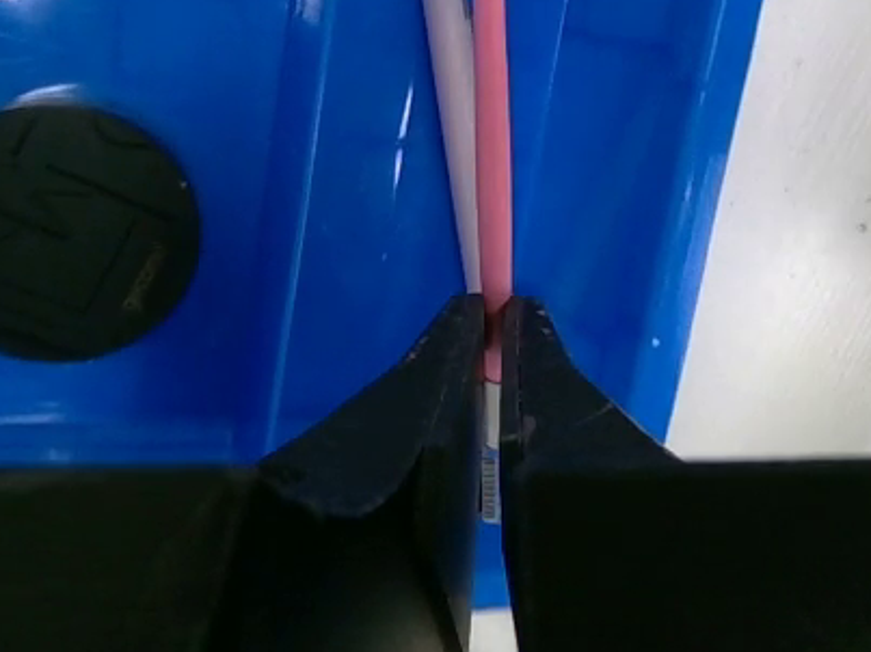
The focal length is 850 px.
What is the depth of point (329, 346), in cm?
25.1
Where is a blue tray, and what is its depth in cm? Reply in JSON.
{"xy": [735, 16], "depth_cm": 18.9}
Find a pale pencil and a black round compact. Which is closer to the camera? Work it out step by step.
Pale pencil: at (441, 59), depth ~ 23.6 cm
Black round compact: at (50, 232), depth ~ 19.2 cm
Comparison: 19.2 < 23.6
Answer: black round compact
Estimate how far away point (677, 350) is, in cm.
20.4
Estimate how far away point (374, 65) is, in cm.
23.7
